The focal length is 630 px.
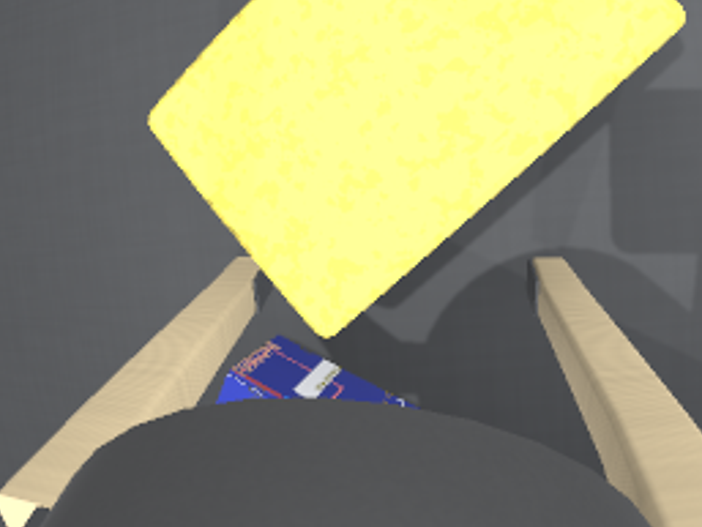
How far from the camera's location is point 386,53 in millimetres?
134

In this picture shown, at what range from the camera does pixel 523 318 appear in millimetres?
175

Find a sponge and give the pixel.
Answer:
(408,66)

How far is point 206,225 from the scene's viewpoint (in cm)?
19.8

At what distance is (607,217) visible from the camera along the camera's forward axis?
16.3 centimetres

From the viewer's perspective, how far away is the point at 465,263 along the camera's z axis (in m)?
0.177

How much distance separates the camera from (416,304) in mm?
183
